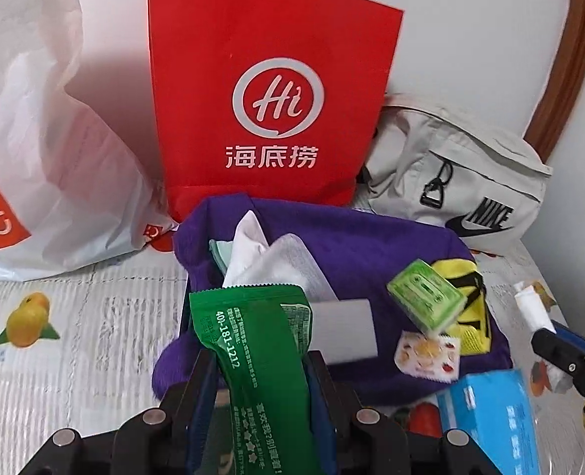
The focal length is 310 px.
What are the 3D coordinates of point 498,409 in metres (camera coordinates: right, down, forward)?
(0.187, 0.139, 0.193)

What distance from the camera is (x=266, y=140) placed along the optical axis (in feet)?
0.981

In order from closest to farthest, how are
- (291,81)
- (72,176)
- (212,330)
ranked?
1. (212,330)
2. (72,176)
3. (291,81)

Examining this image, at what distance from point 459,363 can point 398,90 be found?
0.382m

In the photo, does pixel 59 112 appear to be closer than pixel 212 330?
No

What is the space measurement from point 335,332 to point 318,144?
19.2 cm

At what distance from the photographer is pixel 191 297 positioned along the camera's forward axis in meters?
0.131

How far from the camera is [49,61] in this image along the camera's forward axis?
131 mm

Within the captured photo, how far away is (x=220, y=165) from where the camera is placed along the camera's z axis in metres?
0.310

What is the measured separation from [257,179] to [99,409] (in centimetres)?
27.9

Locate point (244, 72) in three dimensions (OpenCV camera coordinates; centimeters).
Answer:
(-3.8, -14.7, 24.1)

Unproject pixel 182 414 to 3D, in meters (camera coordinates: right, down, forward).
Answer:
(-0.030, 0.049, 0.071)

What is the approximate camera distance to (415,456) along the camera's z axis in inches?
2.43

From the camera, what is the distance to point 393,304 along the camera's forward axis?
12.51 inches

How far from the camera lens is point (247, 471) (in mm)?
85

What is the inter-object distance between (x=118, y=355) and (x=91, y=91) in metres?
0.310

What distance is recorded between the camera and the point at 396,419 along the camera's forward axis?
23.3 centimetres

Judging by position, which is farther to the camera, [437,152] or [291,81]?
[437,152]

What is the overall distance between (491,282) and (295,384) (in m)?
0.415

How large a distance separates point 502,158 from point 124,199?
1.551 ft

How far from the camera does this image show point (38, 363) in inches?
7.64

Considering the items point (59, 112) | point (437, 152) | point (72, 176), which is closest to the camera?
point (59, 112)

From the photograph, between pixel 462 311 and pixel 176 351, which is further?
pixel 462 311
